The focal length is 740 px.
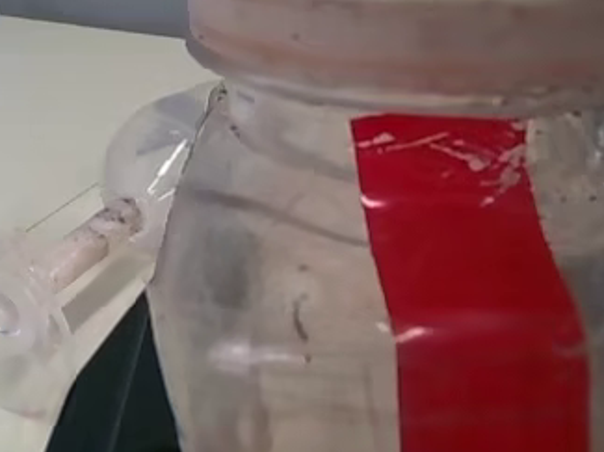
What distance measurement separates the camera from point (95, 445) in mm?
63

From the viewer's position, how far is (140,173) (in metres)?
0.299

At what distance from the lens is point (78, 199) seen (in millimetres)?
377

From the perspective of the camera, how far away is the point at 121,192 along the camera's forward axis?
0.295 metres

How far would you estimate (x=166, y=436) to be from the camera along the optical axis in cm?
6.3
